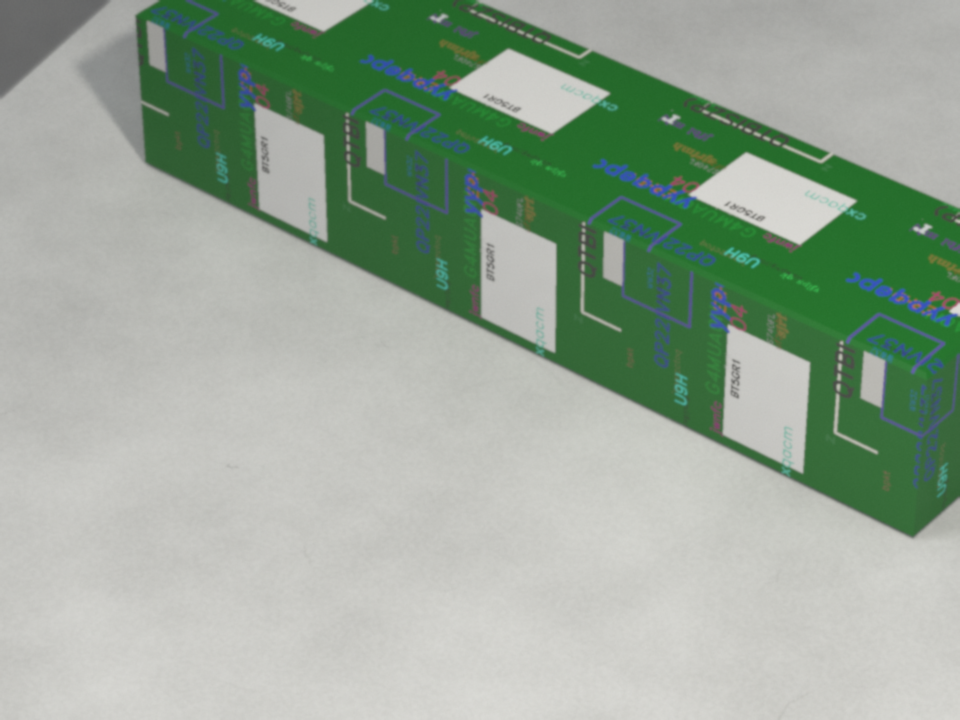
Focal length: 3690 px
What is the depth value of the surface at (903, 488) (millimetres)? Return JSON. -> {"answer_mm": 640}
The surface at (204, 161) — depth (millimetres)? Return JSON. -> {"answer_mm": 725}
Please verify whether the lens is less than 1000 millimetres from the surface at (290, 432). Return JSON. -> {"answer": true}
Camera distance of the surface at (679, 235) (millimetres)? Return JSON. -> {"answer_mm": 656}
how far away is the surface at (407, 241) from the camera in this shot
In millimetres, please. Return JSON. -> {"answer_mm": 696}
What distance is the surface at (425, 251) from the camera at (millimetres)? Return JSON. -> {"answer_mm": 694}
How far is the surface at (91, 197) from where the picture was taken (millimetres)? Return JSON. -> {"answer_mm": 730}
